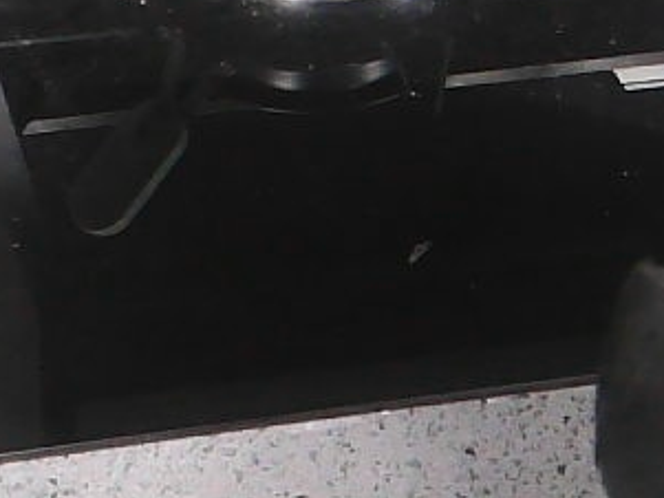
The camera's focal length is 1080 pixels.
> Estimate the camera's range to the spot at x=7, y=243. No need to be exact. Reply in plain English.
Maybe 13 inches.
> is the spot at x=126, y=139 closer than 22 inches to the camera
yes
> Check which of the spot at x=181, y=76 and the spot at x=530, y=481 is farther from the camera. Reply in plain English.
The spot at x=181, y=76 lies farther out.
